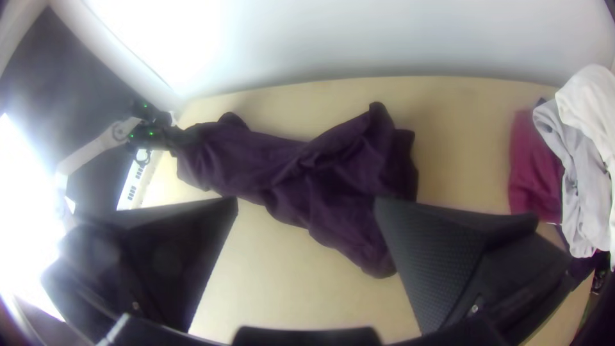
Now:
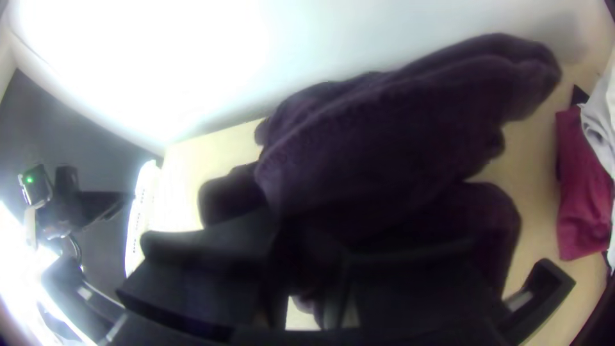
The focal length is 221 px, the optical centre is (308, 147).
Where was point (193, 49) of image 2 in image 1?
[238, 20]
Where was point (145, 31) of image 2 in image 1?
out of view
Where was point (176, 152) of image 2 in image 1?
[197, 106]
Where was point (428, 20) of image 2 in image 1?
[428, 34]
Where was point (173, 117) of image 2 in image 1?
[198, 79]
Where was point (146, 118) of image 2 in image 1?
[170, 76]
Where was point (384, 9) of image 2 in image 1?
[395, 20]
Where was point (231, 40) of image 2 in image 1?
[273, 20]
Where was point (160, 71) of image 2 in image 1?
[201, 33]
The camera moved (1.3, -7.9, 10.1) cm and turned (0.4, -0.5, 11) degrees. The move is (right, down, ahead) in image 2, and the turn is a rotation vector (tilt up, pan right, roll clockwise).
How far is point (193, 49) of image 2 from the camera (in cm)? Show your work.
In image 1: (238, 20)
Lens distortion: too large to triangulate
Depth ~ 42.0 cm
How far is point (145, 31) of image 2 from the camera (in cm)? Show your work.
In image 1: out of view, so can't triangulate
Depth ~ 35.7 cm
